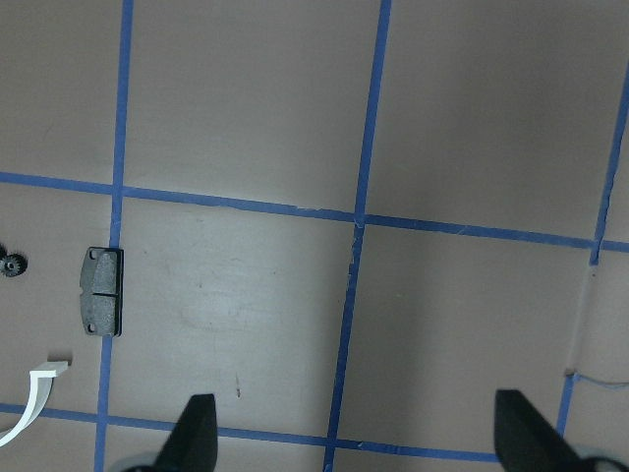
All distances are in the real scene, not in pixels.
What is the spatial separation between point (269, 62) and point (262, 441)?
1.257 feet

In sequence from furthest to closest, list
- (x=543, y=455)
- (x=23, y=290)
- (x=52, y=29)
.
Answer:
(x=23, y=290) → (x=52, y=29) → (x=543, y=455)

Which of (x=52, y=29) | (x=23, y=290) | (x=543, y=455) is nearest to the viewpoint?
(x=543, y=455)

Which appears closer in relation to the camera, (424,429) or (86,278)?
(86,278)

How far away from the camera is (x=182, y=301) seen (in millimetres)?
459

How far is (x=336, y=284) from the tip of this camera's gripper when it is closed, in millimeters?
300

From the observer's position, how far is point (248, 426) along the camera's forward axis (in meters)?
0.477

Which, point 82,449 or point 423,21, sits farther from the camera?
point 82,449

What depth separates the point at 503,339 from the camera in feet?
1.541

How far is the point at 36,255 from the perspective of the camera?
0.451 m

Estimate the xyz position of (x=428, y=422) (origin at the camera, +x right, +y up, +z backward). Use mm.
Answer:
(117, -194, -480)

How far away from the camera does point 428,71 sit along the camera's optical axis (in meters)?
0.435

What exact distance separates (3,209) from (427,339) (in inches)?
17.35

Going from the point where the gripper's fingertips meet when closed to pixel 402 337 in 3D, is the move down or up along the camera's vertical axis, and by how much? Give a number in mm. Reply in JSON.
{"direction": "down", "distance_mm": 45}

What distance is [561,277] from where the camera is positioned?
462 mm

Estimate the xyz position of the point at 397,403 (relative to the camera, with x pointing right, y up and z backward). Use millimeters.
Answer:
(84, -173, -477)

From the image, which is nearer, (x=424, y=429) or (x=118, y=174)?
(x=118, y=174)

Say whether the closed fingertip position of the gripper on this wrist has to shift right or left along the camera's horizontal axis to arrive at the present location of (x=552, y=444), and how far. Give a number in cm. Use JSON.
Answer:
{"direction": "right", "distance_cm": 4.5}

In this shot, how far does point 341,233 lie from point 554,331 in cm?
24.3

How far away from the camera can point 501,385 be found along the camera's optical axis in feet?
1.562

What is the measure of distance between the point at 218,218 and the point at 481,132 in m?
0.270

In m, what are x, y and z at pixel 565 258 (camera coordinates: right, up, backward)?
(0.251, -0.020, -0.460)

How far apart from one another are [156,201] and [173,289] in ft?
0.294

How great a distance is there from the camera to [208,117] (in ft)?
1.433

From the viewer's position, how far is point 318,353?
468 millimetres

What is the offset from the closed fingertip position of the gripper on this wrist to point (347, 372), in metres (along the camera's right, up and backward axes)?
(0.019, -0.081, -0.311)

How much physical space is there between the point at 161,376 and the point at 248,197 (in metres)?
0.205
